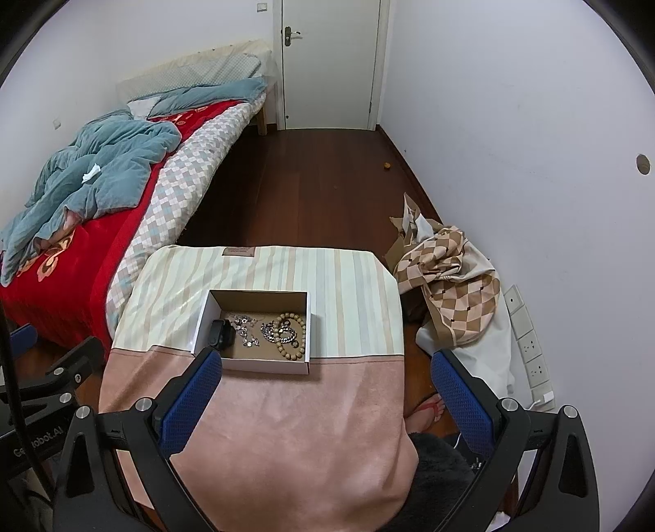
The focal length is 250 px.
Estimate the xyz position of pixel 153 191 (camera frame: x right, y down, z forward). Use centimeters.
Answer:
(-56.3, -28.3, 65.2)

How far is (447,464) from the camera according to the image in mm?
317

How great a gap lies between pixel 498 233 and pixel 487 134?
0.400 meters

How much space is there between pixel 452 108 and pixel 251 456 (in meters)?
1.440

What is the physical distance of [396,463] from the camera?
0.312m

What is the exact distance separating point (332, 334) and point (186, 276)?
34.2cm

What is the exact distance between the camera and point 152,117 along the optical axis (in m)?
1.350

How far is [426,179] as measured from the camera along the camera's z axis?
1.337 m

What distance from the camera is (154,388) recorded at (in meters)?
0.350

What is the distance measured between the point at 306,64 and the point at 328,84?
0.932 feet

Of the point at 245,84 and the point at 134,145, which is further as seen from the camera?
the point at 245,84

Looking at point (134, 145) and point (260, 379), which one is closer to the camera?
point (260, 379)

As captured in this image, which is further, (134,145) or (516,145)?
(134,145)

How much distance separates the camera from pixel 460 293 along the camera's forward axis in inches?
30.42

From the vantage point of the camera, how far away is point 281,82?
169.1 centimetres

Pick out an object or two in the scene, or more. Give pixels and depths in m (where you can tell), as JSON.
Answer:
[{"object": "silver chain bracelet", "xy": [268, 332]}, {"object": "cloth-covered table", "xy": [287, 430], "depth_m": 0.339}, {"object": "shallow white cardboard box", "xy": [262, 364], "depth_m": 0.357}, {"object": "wooden bead bracelet", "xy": [292, 337]}]

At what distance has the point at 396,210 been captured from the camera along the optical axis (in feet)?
4.540

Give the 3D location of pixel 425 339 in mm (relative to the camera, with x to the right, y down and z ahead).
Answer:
(357, 220, 832)
